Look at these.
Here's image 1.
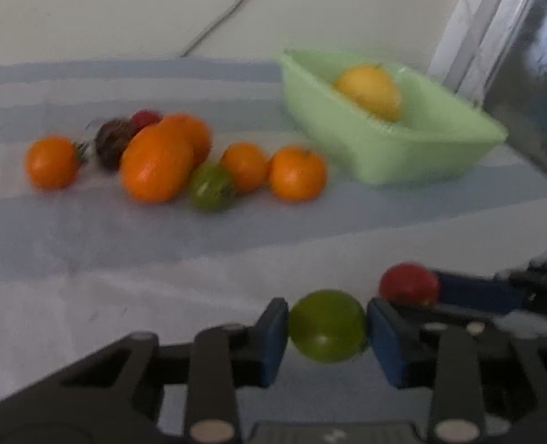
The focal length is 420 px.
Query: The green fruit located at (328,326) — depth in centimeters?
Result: 13.3 centimetres
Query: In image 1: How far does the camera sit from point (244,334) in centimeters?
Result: 10.4 centimetres
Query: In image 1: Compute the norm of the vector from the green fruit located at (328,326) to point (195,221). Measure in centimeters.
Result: 11.4 centimetres
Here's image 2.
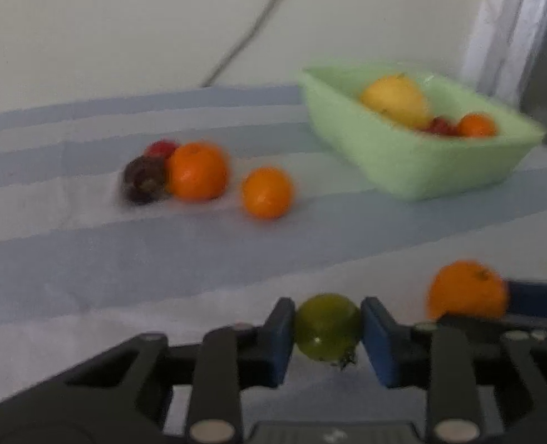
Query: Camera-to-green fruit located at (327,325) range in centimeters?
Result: 13.3 centimetres
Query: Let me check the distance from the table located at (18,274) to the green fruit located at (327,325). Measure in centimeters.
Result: 15.3 centimetres
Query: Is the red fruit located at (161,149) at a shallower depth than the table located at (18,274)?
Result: no
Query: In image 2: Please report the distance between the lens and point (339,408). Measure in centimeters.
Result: 14.6 centimetres
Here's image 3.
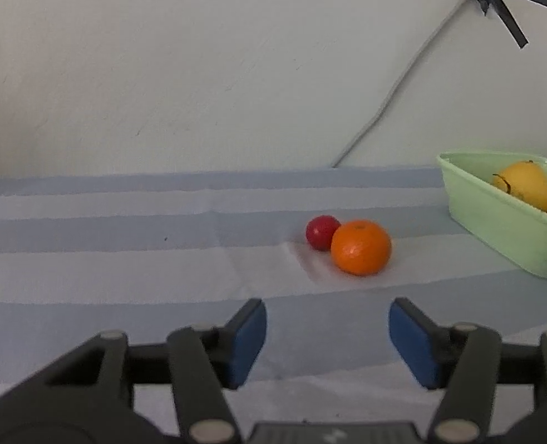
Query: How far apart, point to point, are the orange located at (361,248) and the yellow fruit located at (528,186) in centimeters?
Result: 17.0 centimetres
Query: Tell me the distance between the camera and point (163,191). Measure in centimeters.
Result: 37.7 centimetres
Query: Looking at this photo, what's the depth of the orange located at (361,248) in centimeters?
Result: 24.7 centimetres
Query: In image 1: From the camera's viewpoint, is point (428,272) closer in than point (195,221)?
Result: yes
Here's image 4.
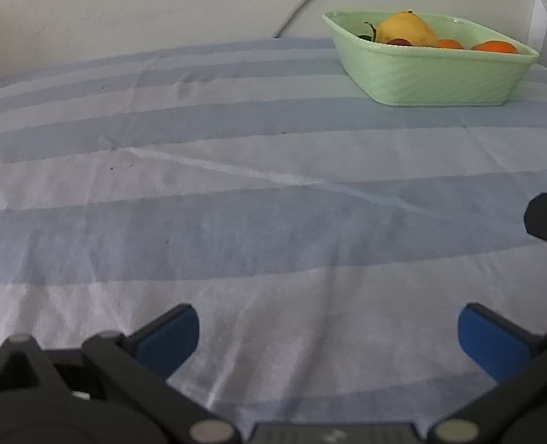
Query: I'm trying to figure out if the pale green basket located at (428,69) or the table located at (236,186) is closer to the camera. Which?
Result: the table
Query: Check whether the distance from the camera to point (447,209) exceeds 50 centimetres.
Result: no
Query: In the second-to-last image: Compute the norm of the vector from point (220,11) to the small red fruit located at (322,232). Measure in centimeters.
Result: 25.7 centimetres
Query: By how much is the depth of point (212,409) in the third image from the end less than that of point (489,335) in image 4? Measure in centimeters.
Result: 3.5 centimetres
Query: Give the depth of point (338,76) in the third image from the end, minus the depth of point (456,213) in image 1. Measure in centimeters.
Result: 5.8 centimetres
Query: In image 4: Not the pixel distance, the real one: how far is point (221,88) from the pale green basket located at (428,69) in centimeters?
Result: 17.7 centimetres
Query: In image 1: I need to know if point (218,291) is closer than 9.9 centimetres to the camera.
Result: no
